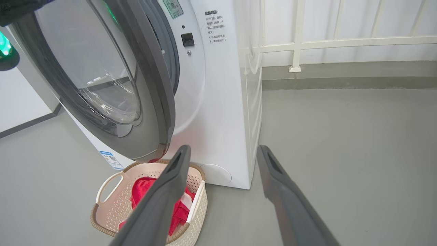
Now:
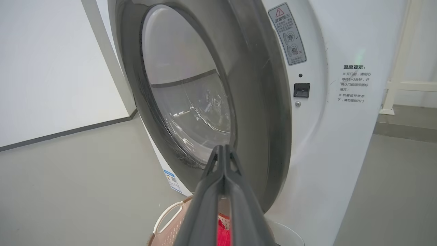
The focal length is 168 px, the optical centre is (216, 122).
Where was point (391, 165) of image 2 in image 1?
[298, 109]
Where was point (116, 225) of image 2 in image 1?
[59, 216]
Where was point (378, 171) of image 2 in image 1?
[288, 115]
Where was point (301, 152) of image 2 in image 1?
[202, 94]
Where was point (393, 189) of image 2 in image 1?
[298, 126]
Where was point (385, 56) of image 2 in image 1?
[226, 0]
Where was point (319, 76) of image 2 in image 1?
[194, 25]
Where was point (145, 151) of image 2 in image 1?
[81, 143]
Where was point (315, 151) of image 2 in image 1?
[209, 90]
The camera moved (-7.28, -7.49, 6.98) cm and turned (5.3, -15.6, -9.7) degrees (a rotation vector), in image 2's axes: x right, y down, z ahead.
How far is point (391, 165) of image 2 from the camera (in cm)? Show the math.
Match in image 1: (298, 109)
Lens distortion: too large to triangulate
Depth by eye ~ 65.5 cm
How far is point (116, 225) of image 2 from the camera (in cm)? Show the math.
Match in image 1: (59, 216)
Lens distortion: too large to triangulate
Depth by eye ~ 62.1 cm
